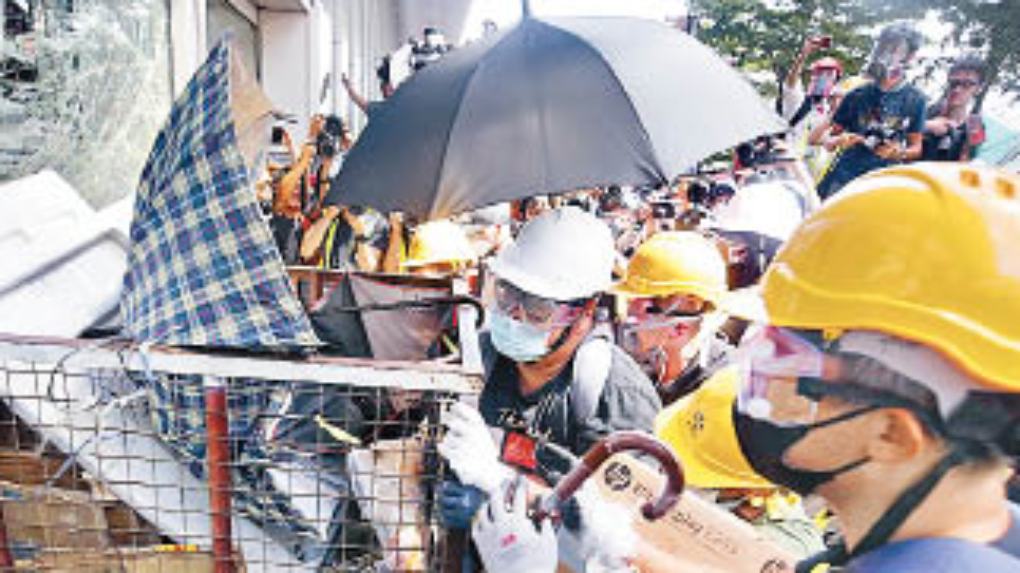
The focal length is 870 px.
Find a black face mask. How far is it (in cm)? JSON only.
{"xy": [780, 441], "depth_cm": 84.3}
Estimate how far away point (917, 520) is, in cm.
77.2
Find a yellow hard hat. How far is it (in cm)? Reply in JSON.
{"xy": [955, 273], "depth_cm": 73.1}
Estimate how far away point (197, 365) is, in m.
1.121
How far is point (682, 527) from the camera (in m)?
1.107
